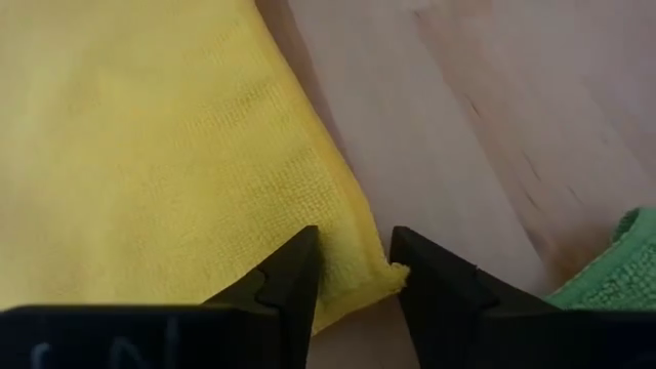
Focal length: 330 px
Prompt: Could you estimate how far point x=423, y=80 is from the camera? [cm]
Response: 11.8 centimeters

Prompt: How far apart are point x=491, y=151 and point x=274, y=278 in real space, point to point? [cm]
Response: 8.2 centimeters

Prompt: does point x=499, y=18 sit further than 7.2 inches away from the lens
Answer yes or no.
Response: no

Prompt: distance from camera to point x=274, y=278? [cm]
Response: 6.8 centimeters

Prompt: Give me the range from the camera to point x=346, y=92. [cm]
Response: 12.0 centimeters

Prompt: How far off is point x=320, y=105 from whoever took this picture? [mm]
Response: 119 millimeters

